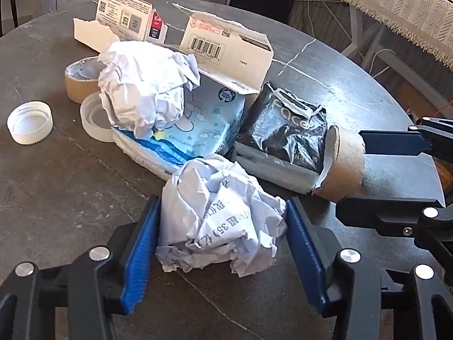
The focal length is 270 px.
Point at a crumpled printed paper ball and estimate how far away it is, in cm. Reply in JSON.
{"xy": [221, 220], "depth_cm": 9.2}
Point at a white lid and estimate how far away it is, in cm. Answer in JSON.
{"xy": [30, 122], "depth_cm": 14.0}
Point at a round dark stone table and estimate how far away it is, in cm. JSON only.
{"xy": [6, 194], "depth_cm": 10.7}
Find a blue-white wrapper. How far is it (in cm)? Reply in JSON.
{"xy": [191, 123], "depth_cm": 15.6}
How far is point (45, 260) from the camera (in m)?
0.09
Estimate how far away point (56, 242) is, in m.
0.10
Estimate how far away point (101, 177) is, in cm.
13.3
